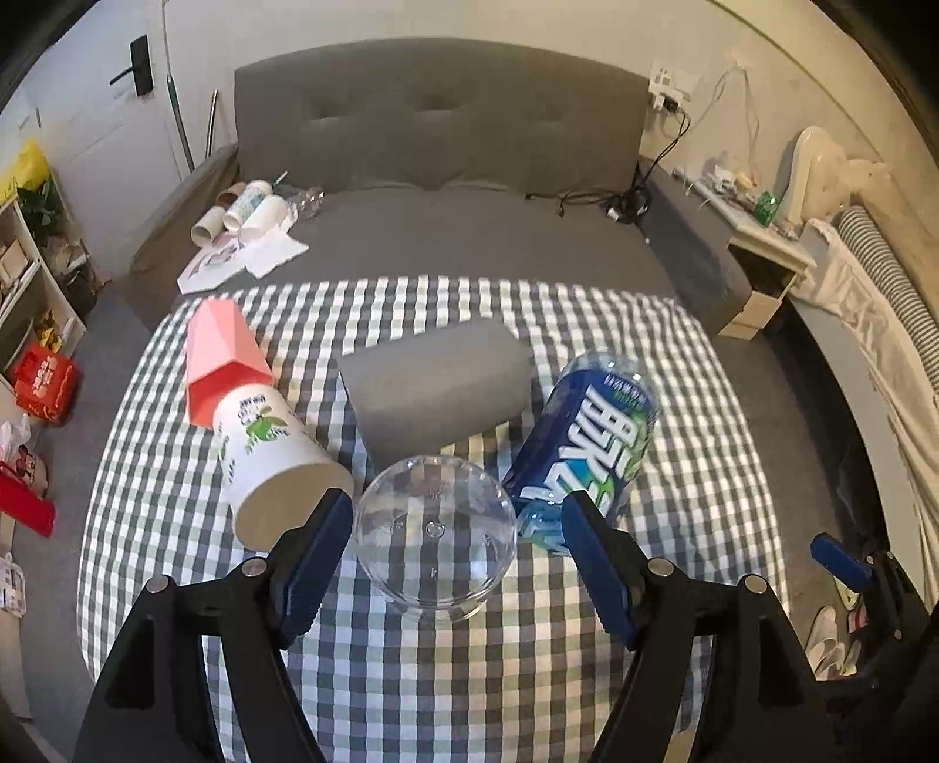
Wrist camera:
the grey block physical width (centimeters) ... 7
the grey sofa-the blue-labelled bottle closer to camera ... blue-labelled bottle
the checked tablecloth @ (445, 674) depth (centimeters) ... 16
further back: the white paper cup or the grey block ... grey block
